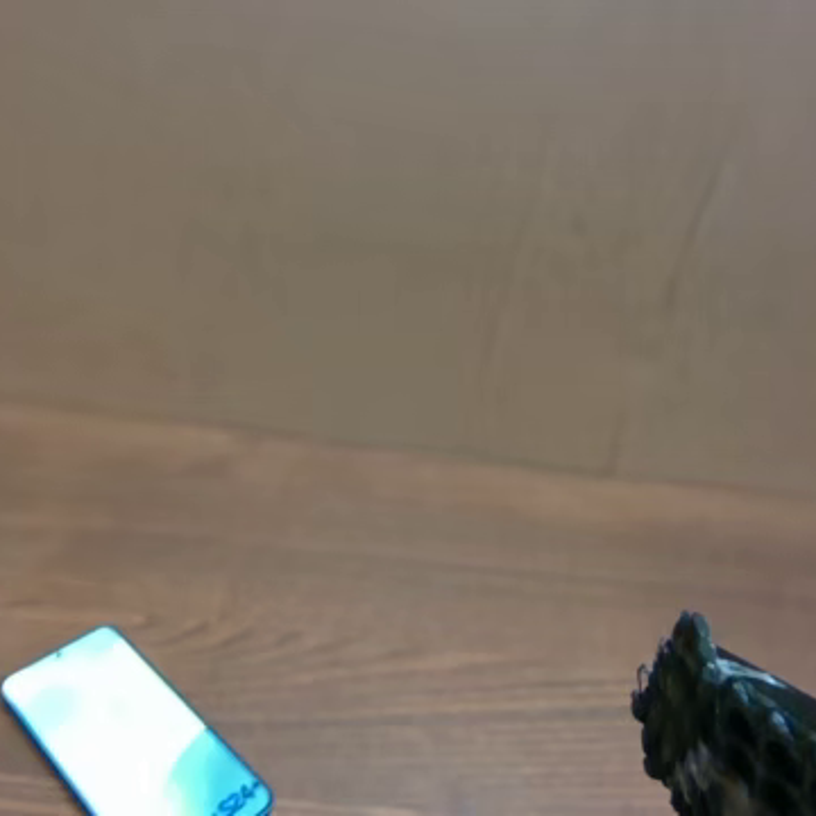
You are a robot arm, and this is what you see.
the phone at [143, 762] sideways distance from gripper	left by 3.5 inches
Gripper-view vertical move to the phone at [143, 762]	down
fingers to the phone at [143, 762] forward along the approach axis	7.5 inches
